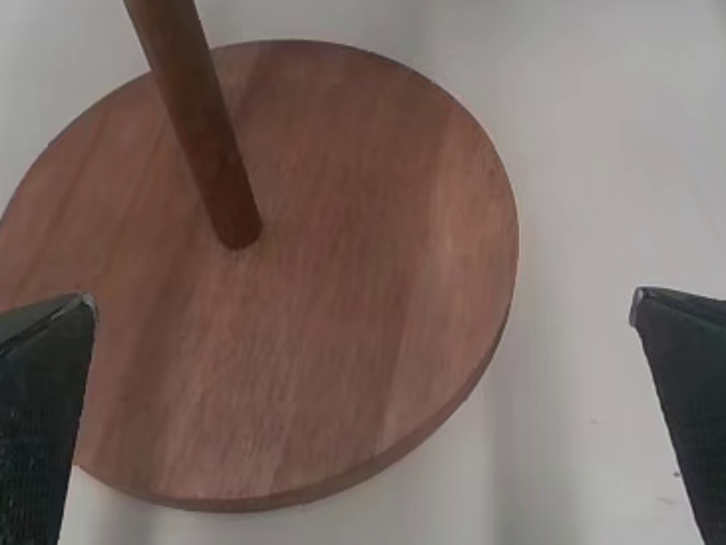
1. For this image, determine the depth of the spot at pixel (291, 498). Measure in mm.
173
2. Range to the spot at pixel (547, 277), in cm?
19.8
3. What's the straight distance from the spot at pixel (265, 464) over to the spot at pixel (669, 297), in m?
0.103
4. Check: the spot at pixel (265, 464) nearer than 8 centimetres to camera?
Nope.
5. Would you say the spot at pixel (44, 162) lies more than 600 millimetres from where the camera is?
Nope.
